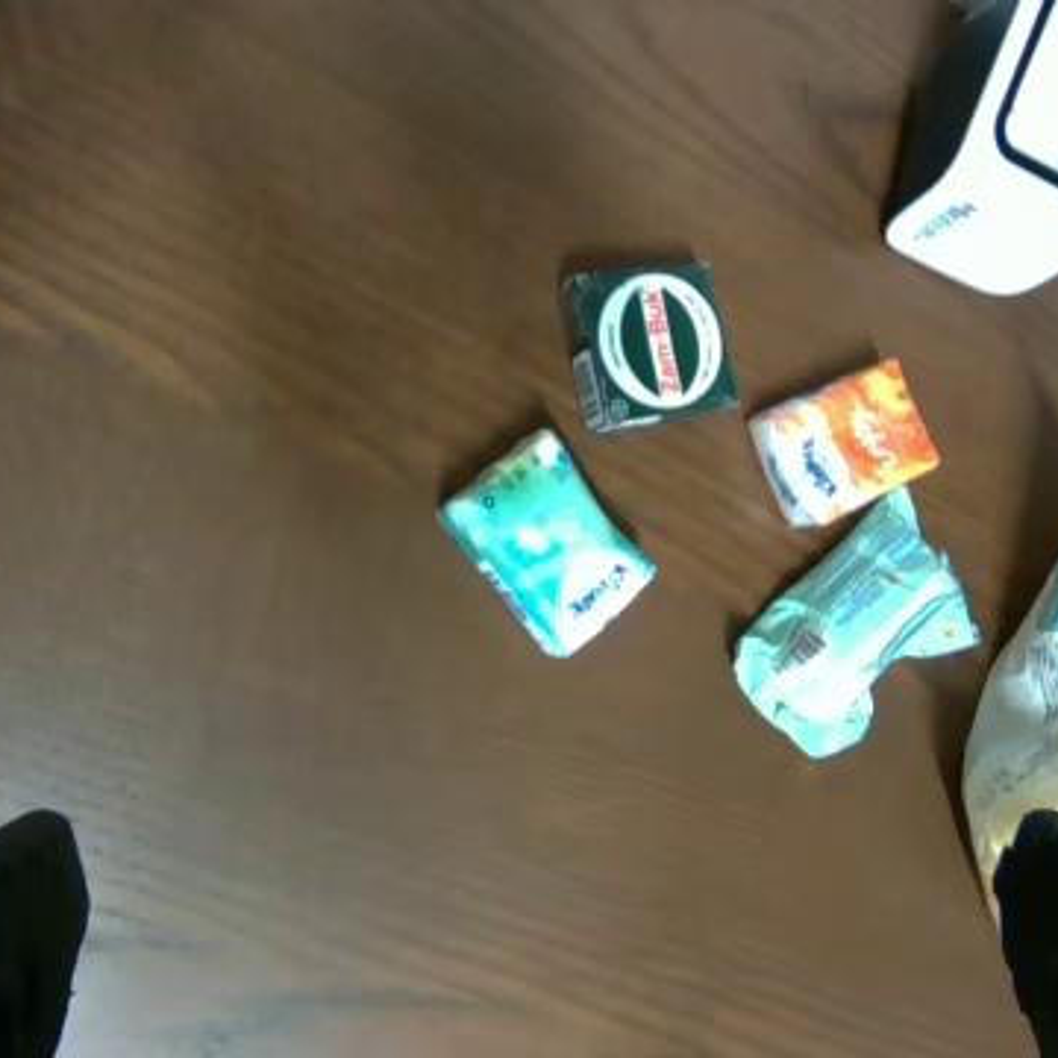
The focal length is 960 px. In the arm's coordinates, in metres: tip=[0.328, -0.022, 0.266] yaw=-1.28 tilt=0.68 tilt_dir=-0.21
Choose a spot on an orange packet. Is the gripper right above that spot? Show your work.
Orange packet: at (841, 442)
Where the gripper would land: (257, 707)
Gap right in the picture ≈ 0.236 m
Gap up in the picture ≈ 0.113 m
Picture right, in the arm's axes = (cos(yaw), sin(yaw)) = (cos(-1.28), sin(-1.28)) = (0.287, -0.958)
Picture up, in the arm's axes = (-sin(yaw), cos(yaw)) = (0.958, 0.287)
Move = gap right × picture right + gap up × picture up = 0.236 × (0.287, -0.958) + 0.113 × (0.958, 0.287) = (0.176, -0.194) m
Target = tip + move = (0.328, -0.022) + (0.176, -0.194) = (0.504, -0.216) m
Length of the move = √(0.176² + (-0.194)²) = 0.262 m
Lined up (within 0.02 m)? 0.262 ≥ 0.02, so no
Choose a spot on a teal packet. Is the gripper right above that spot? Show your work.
Teal packet: at (536, 533)
Where the gripper would land: (257, 707)
Gap right in the picture ≈ 0.095 m
Gap up in the picture ≈ 0.066 m
Picture right, in the arm's axes = (cos(yaw), sin(yaw)) = (cos(-1.28), sin(-1.28)) = (0.287, -0.958)
Picture up, in the arm's axes = (-sin(yaw), cos(yaw)) = (0.958, 0.287)
Move = gap right × picture right + gap up × picture up = 0.095 × (0.287, -0.958) + 0.066 × (0.958, 0.287) = (0.090, -0.072) m
Target = tip + move = (0.328, -0.022) + (0.090, -0.072) = (0.418, -0.094) m
Length of the move = √(0.090² + (-0.072)²) = 0.115 m
Lined up (within 0.02 m)? 0.115 ≥ 0.02, so no
